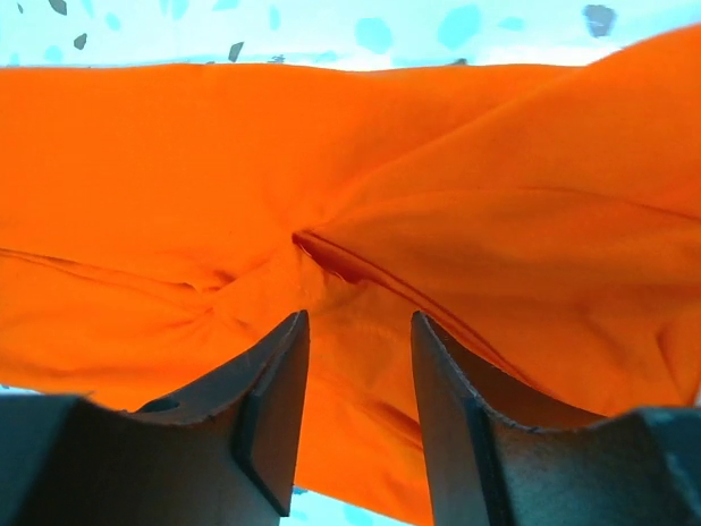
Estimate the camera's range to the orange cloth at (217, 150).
From where the picture was taken, the orange cloth at (217, 150) is about 0.197 m away.
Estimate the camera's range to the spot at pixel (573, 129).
From where the picture was taken, the spot at pixel (573, 129) is about 0.138 m away.
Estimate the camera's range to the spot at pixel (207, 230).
From where the picture was taken, the spot at pixel (207, 230) is about 0.209 m away.
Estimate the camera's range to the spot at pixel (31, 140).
From where the picture was taken, the spot at pixel (31, 140) is about 0.249 m away.
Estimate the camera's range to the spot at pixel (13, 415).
From where the picture was taken, the spot at pixel (13, 415) is about 0.034 m away.
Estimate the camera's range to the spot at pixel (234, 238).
From where the picture was taken, the spot at pixel (234, 238) is about 0.204 m away.
